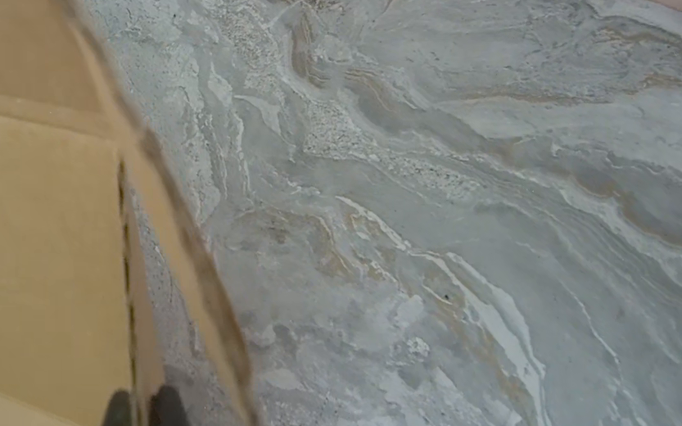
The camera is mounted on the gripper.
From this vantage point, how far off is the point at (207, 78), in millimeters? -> Close to 351 millimeters.
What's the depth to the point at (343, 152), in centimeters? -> Estimated at 33 centimeters.
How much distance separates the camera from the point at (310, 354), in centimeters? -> I'd estimate 30 centimeters.
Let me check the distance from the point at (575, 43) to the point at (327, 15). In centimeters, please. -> Roughly 14 centimeters.
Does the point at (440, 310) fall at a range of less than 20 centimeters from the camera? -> no
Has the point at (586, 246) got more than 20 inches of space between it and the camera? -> no
